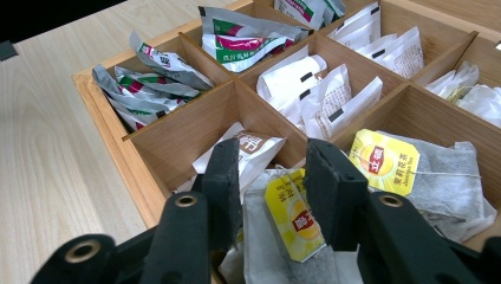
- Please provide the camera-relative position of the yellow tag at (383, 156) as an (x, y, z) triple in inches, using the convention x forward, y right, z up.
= (5.0, 2.6, -0.3)
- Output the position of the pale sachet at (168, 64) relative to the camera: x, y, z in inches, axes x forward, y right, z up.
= (6.6, -2.1, 2.0)
